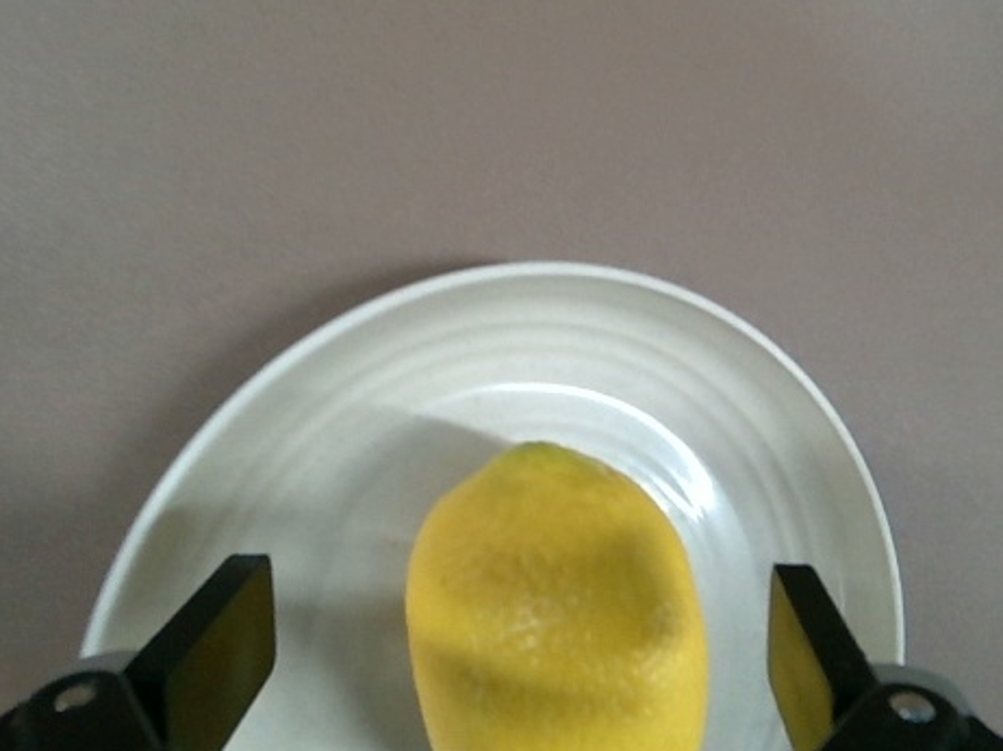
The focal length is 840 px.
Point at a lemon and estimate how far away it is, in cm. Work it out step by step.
Pixel: (552, 600)
Edge pixels: (407, 619), (702, 619)
Span in the image = 702 − 407 = 295 px
Real span ≈ 5.6 cm
Distance = focal length × real span ÷ span in the image = 840 × 5.6 ÷ 295 = 15.9 cm
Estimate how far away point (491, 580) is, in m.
0.153
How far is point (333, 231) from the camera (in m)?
0.205
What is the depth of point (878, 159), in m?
0.263
